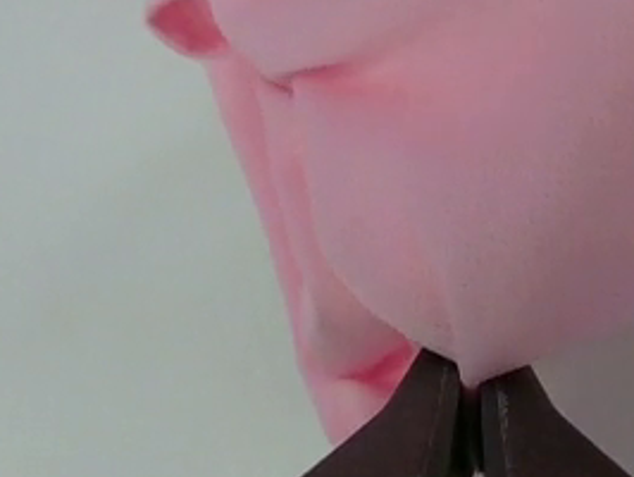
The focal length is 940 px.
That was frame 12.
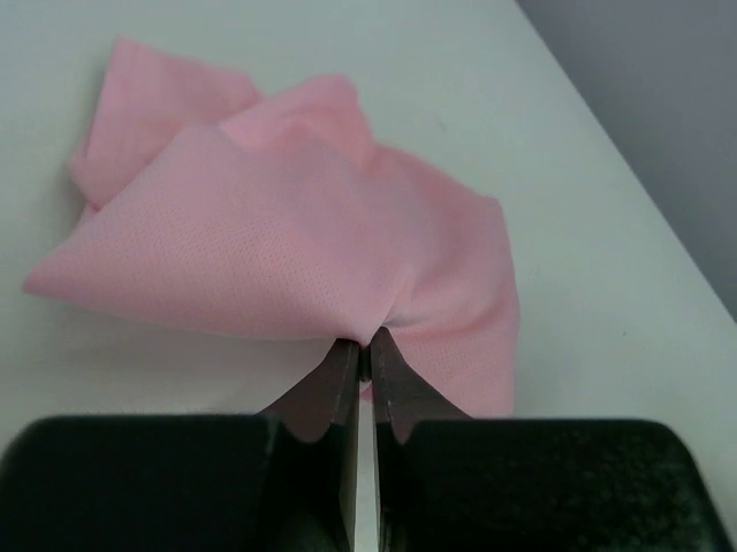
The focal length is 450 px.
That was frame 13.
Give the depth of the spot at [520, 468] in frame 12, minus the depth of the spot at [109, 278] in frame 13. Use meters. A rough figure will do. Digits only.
-0.03
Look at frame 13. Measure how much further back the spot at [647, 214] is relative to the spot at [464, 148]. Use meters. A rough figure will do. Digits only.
0.13
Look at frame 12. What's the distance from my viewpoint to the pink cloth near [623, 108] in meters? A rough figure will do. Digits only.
0.14
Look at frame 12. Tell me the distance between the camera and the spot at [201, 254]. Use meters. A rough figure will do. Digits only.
0.28
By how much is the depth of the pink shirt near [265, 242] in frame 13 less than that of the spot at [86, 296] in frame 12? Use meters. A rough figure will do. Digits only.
0.17
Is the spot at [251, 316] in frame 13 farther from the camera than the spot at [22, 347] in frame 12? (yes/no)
No
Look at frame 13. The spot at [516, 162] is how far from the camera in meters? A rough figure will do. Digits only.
0.43
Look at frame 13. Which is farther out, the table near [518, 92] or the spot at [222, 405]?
table near [518, 92]
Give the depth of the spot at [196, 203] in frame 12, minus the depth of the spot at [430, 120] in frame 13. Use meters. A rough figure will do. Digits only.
-0.11
